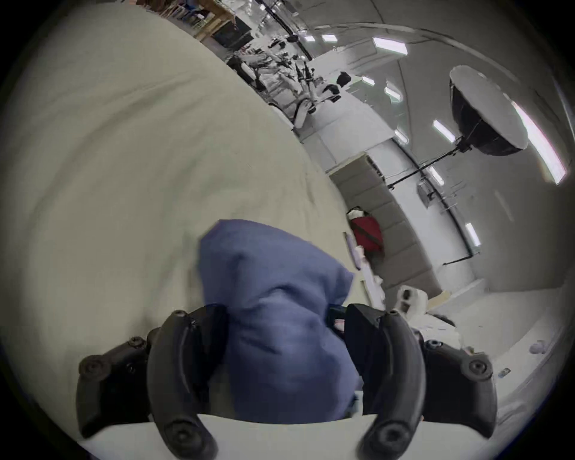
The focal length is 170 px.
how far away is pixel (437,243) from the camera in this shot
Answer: 484.2 cm.
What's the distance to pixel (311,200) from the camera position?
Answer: 44.7 cm.
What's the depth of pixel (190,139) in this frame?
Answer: 14.7 cm.
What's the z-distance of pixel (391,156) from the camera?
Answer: 628.9 cm.
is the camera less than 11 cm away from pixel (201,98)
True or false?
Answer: False.
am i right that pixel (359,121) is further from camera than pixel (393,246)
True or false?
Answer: True.
